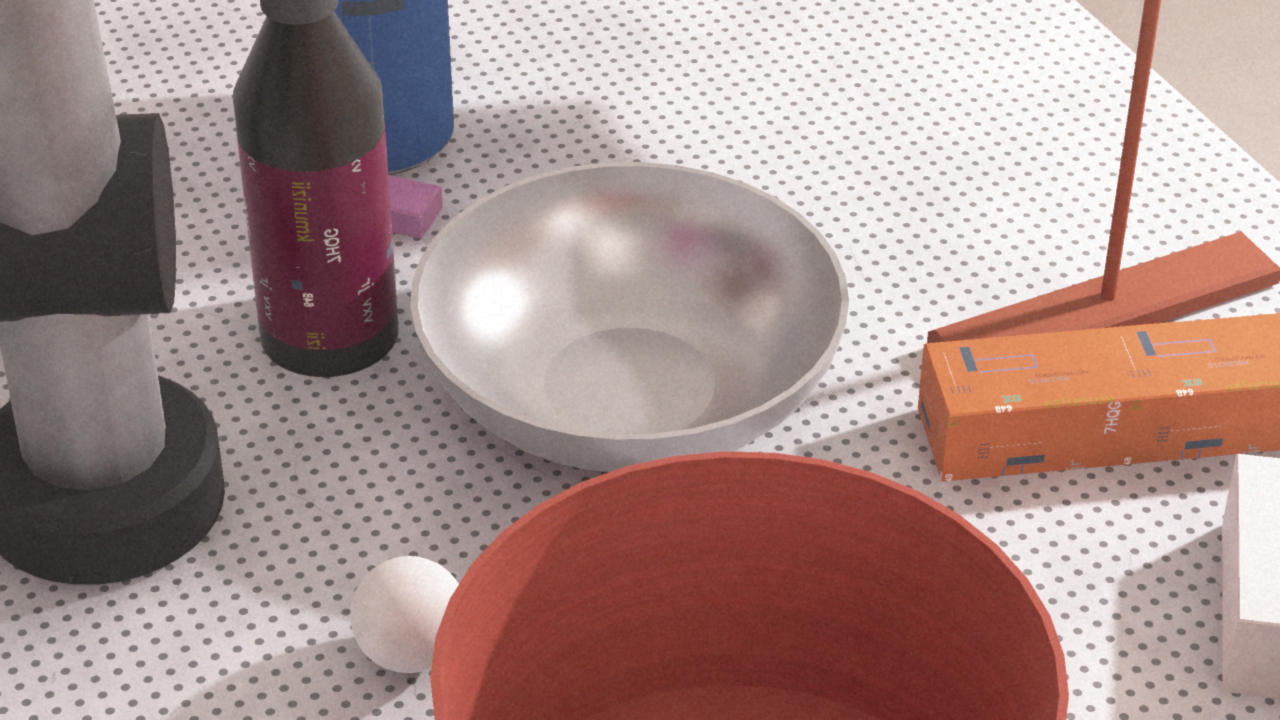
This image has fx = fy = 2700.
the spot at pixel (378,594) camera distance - 98 centimetres
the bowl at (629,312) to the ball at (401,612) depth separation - 18 centimetres
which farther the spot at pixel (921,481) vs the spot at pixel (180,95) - The spot at pixel (180,95)
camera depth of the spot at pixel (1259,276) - 116 centimetres
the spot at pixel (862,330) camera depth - 115 centimetres
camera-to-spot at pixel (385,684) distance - 100 centimetres
